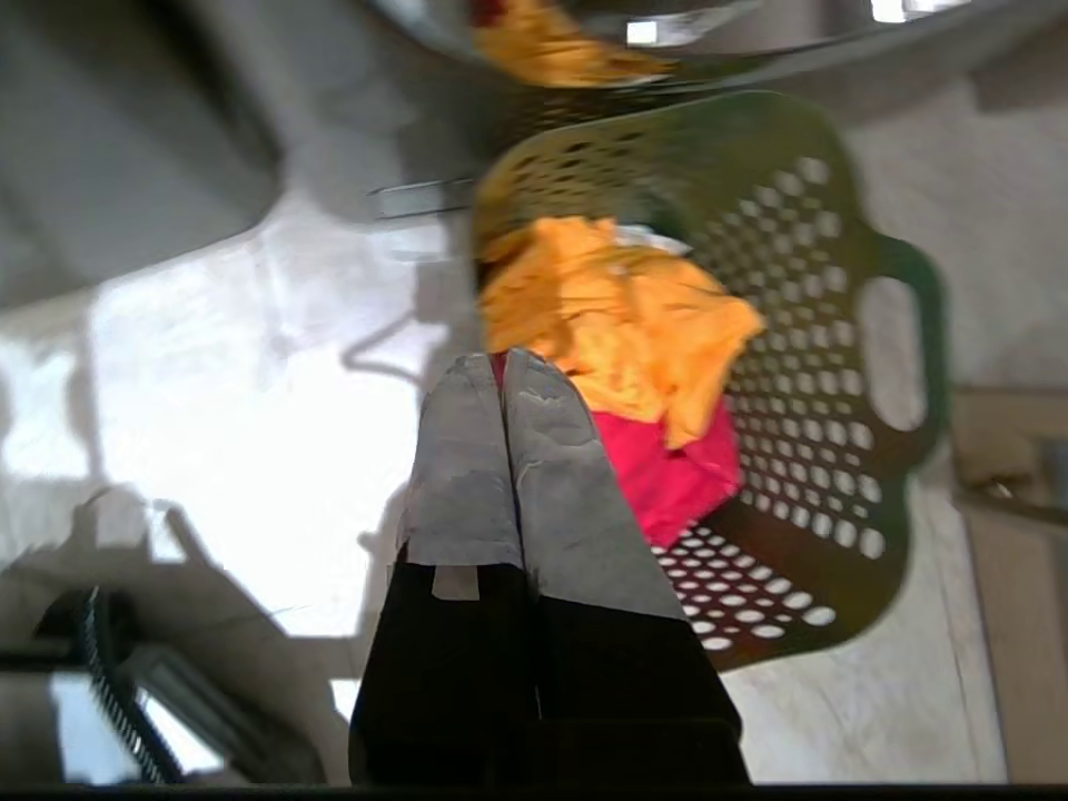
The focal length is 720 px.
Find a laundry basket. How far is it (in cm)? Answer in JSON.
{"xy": [727, 168], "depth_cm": 58.3}
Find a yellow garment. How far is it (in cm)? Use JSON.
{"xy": [617, 309], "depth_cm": 63.0}
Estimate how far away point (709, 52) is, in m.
0.430
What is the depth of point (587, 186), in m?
0.603
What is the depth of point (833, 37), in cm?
43.2
